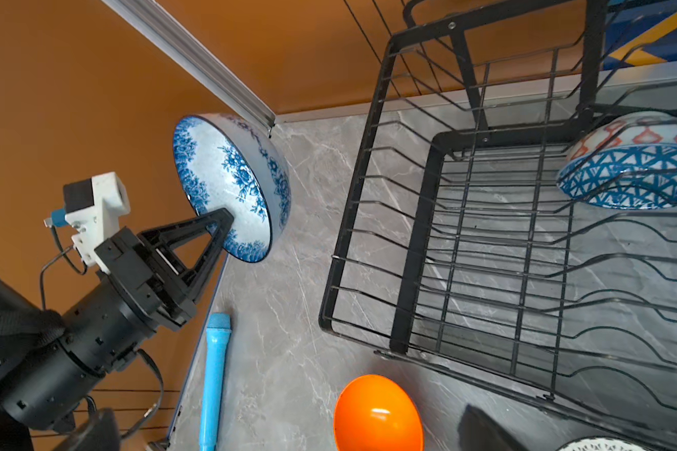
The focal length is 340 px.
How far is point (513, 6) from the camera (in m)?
0.27
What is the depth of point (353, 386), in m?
0.44
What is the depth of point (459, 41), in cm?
31.5
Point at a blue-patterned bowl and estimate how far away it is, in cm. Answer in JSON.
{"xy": [232, 169], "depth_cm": 30.2}
